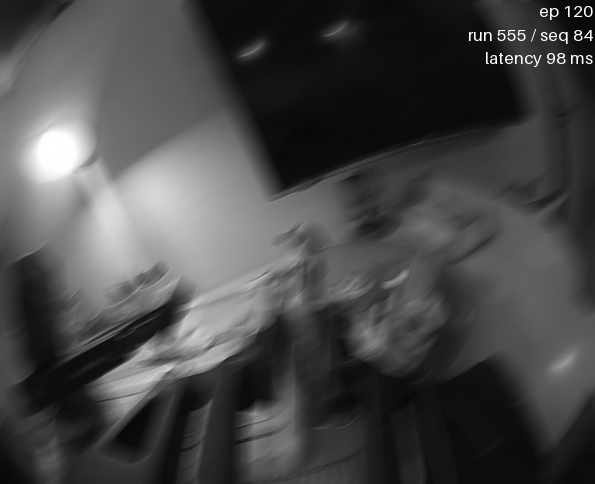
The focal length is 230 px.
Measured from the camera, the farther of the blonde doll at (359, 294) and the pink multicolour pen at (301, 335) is the blonde doll.
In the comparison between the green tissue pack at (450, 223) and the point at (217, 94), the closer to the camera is the green tissue pack at (450, 223).
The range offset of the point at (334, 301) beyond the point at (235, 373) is 0.15 m.
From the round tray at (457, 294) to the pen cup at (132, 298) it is 0.61 m.
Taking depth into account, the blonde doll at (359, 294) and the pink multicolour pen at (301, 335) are 0.13 m apart.
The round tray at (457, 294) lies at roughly 0.18 m from the camera.
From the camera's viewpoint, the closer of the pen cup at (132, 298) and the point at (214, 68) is the point at (214, 68).
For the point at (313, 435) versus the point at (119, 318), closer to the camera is the point at (313, 435).
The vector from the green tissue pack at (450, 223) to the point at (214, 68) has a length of 0.51 m.
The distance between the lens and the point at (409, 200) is 0.50 m.
